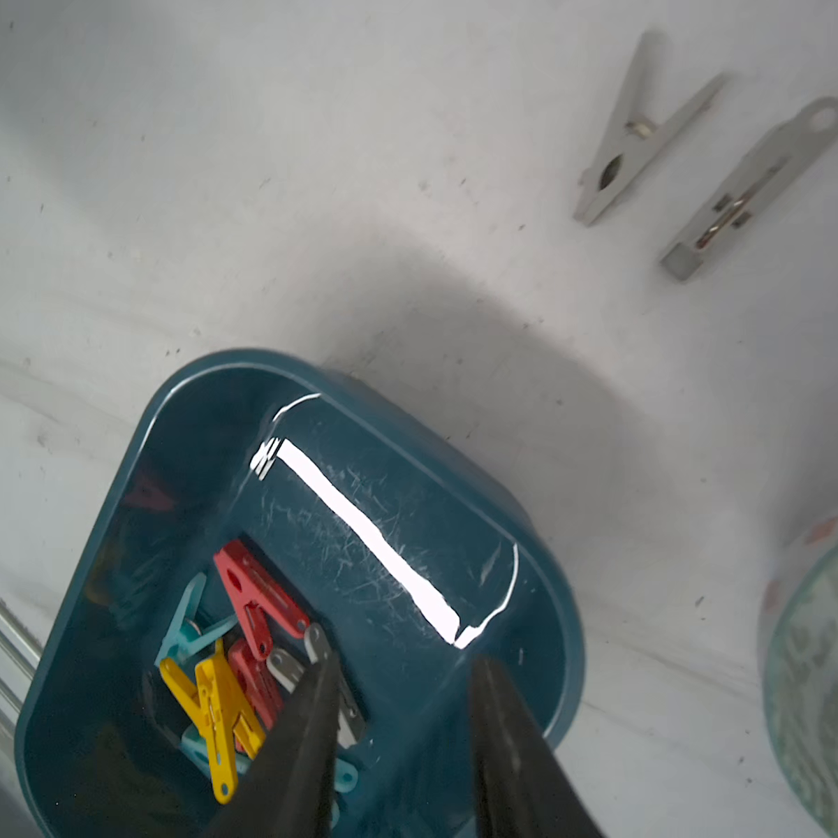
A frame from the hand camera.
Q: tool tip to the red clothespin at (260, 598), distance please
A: approx. 14.8 cm
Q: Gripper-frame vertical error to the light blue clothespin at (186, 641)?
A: 11.6 cm down
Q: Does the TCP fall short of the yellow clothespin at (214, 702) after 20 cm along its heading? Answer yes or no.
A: no
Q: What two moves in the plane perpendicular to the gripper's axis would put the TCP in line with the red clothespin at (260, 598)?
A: 7.0 cm to the left / 8.3 cm down
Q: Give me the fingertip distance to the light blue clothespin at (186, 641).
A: approx. 19.4 cm
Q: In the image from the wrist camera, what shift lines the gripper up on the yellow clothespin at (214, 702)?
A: 9.3 cm to the left / 12.5 cm down
